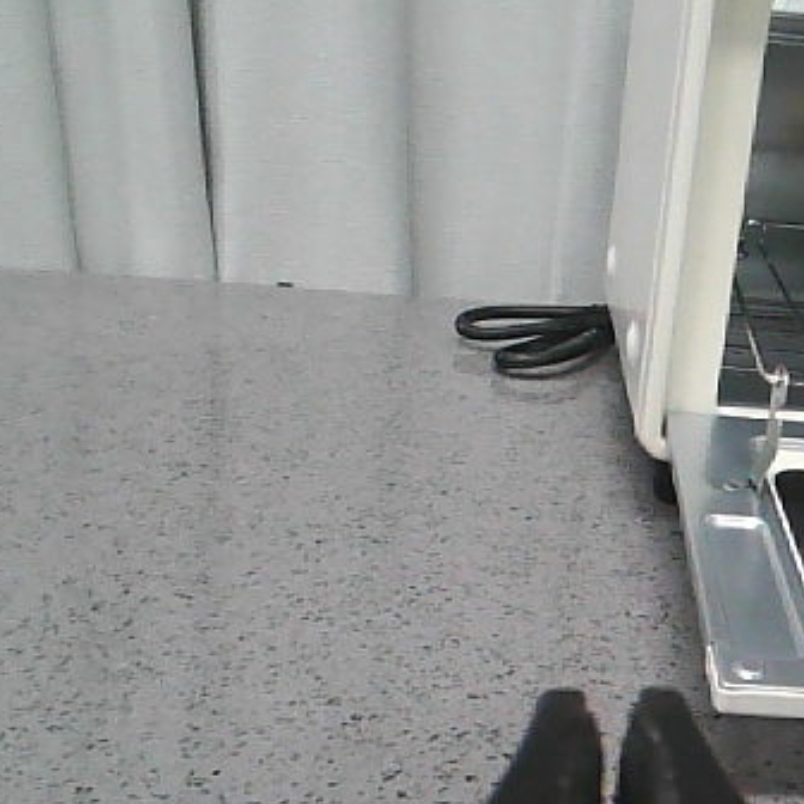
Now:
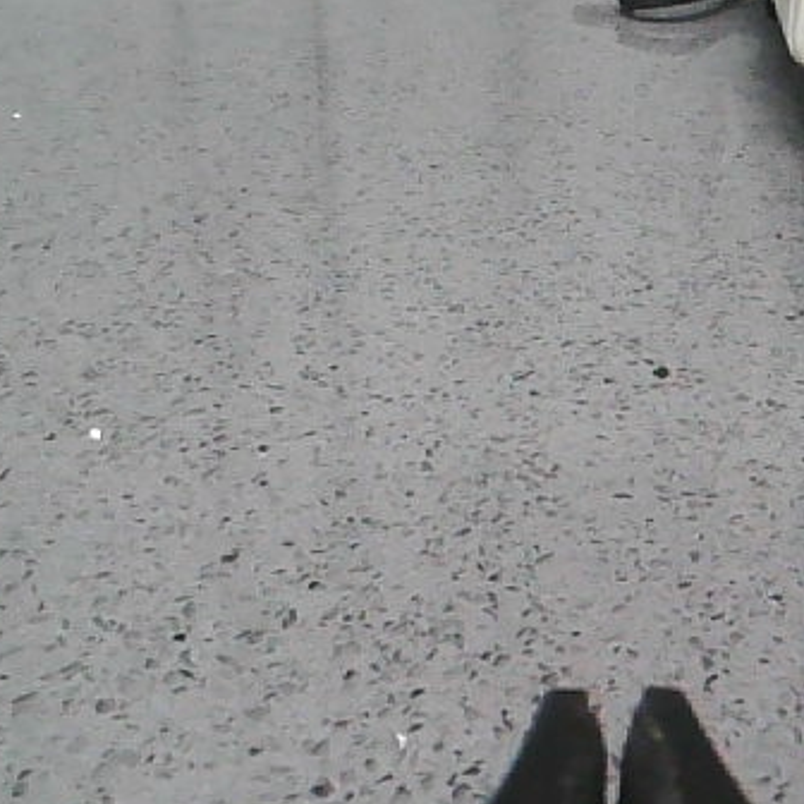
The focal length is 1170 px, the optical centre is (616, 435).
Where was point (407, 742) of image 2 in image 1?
out of view
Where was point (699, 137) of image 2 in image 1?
[561, 506]
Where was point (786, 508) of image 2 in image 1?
out of view
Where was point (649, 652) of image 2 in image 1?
out of view
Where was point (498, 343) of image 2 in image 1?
[371, 740]
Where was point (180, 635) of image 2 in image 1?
out of view
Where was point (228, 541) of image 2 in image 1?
out of view
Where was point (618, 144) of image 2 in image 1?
[488, 515]
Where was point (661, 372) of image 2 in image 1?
hidden
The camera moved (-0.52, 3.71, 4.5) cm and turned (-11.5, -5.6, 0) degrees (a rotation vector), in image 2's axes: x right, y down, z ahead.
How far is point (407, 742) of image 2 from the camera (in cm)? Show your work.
Same point in image 1: out of view, so can't triangulate
Estimated depth ≈ 17.4 cm
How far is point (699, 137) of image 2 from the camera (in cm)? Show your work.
Same point in image 1: (561, 506)
Lens distortion: small
Corrected for the turn = (561, 506) rotated by (11.5, 5.6, 0) degrees = (676, 270)
Disparity in y = 270 − 137 = 133 px
Pixels from centre = 270 − 435 = -165 px
Depth = (focal length × move down − pixels from centre × move ahead) ÷ disparity = (1170 × 3.71 − (-165) × 4.5) ÷ 133 = (4340.7 − (-742.5)) ÷ 133 = 5083.2 ÷ 133 = 38.2 cm
